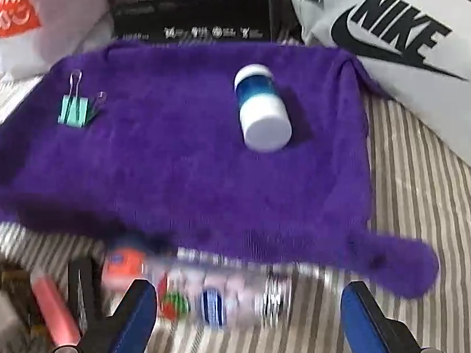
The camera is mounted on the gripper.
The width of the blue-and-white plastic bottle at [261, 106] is 1.4 in.
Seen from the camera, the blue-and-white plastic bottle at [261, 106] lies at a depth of 9.7 in.
